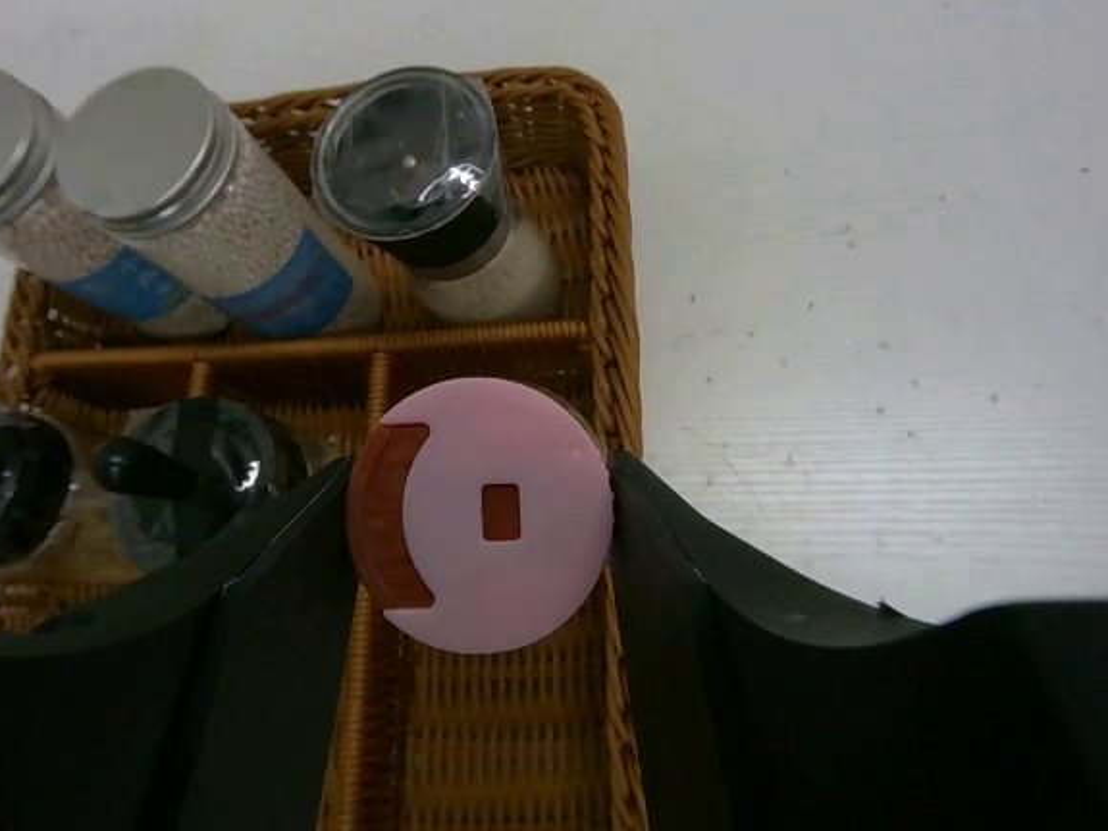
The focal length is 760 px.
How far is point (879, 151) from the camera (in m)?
0.358
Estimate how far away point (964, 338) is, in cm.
32.4
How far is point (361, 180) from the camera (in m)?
0.241
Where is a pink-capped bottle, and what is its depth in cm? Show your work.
Pixel: (488, 513)
Opposite edges: (479, 378), (479, 652)
Apparent size = 652 - 378 = 274 px
Real size: about 4.6 cm
Distance = focal length * real size / apparent size = 760 * 4.6 / 274 = 12.8 cm
